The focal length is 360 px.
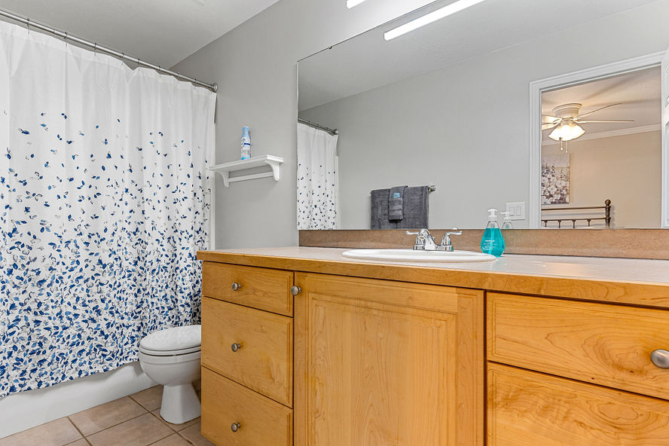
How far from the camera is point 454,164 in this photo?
1.46 metres

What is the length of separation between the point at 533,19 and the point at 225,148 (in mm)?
1895

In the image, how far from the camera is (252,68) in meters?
2.28

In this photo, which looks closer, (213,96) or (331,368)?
(331,368)

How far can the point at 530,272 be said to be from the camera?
0.80m

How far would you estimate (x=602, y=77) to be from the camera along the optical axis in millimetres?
1166

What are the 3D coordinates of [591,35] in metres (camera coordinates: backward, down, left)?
(-1.19, -0.61, -0.84)

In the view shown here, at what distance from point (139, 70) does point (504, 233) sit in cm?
216

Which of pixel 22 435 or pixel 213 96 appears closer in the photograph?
pixel 22 435

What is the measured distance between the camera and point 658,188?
1.10 m

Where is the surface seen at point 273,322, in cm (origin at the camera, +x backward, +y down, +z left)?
(-124, 34, 21)

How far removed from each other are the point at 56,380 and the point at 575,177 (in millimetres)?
2465

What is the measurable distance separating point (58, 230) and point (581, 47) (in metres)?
2.37

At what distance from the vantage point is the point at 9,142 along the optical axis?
5.43 ft

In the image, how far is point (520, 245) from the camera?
1322mm

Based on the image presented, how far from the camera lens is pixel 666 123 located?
108cm

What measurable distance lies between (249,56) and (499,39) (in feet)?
5.00

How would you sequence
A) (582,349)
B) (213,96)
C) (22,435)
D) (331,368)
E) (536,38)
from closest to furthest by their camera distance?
(582,349) < (331,368) < (536,38) < (22,435) < (213,96)

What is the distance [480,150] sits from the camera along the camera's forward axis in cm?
140

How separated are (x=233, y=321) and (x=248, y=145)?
123 cm

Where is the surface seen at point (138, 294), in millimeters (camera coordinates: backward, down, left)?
(-2094, 420, 1154)

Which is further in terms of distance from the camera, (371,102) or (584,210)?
(371,102)

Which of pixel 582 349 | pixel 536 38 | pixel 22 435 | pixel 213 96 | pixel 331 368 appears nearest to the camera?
pixel 582 349
